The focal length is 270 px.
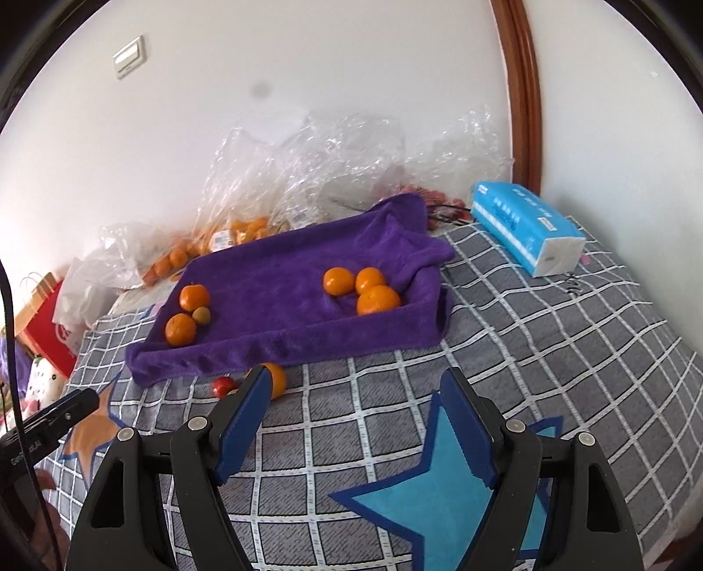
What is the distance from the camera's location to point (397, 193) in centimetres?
39.0

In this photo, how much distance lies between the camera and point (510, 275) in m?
0.262

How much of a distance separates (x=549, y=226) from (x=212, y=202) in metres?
0.527

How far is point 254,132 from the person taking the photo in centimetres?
42.0

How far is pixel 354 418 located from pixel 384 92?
52.6 centimetres

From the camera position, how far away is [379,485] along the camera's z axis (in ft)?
0.481

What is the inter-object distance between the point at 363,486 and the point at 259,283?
0.284 m

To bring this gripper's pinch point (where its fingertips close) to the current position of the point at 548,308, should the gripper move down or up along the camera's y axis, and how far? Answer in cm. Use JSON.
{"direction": "up", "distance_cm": 2.7}

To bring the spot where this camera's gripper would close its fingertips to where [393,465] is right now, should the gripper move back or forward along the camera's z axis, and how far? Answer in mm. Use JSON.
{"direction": "forward", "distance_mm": 29}

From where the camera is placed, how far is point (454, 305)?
250 millimetres

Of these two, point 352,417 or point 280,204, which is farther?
point 280,204

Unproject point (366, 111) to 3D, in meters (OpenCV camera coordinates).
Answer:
(0.019, -0.353, 0.420)

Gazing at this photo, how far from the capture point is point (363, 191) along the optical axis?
389 mm

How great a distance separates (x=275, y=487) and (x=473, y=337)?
0.201m

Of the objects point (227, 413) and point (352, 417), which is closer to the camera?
point (227, 413)

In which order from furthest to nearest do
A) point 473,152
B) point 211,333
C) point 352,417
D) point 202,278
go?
point 473,152
point 202,278
point 211,333
point 352,417

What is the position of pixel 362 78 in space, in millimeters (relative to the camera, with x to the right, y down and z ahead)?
(11, -411, 379)

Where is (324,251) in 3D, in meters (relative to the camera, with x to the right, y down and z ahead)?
(-0.045, -0.069, 0.383)

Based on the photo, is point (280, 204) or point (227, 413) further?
point (280, 204)

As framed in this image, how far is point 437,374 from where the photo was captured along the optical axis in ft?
0.676

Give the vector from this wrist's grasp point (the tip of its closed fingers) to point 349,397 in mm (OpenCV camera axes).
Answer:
(-7, 42, 78)

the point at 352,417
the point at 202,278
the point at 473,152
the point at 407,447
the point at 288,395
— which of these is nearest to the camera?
the point at 407,447

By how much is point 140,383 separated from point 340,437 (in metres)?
0.252

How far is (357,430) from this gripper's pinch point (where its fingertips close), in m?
0.083

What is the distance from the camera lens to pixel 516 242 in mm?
276

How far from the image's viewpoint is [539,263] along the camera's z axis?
24.7cm

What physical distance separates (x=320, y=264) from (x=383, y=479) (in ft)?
0.892
